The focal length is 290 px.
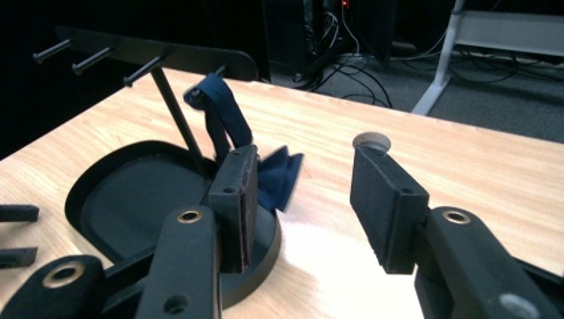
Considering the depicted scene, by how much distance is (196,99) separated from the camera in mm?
193

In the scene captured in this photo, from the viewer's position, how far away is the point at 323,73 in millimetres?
1807

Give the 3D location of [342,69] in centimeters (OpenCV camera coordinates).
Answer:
(38.1, -56.0, 180.5)

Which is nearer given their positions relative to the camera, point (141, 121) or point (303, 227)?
point (303, 227)

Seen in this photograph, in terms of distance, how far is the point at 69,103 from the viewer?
935 millimetres

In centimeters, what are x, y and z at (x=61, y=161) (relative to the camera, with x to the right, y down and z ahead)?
(-36.1, 0.4, 47.2)

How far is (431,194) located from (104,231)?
38.4 cm

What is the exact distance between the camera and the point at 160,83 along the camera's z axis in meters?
0.279

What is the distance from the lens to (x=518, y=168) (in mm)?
324

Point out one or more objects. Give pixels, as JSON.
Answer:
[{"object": "rack", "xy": [92, 56]}, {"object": "bow tie", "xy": [278, 176]}]

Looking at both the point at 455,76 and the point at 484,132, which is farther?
the point at 455,76

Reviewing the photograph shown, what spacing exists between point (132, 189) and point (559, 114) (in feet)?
5.560

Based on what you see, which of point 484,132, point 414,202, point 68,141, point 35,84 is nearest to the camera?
point 414,202

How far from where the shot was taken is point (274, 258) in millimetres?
284

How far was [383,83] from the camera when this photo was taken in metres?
1.640

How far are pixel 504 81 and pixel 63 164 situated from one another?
73.95 inches

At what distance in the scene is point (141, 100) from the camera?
582 mm

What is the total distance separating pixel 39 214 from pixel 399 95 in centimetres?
155.2
